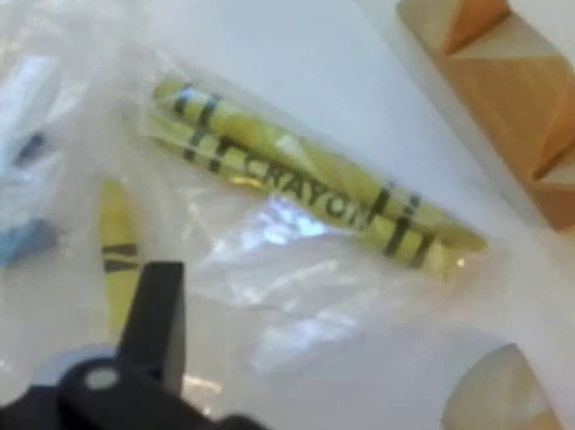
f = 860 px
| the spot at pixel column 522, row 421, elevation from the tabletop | 22 millimeters |
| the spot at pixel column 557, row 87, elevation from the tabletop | 22 millimeters |
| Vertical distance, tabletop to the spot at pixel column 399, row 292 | 0 millimeters |
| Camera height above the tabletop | 207 millimeters |
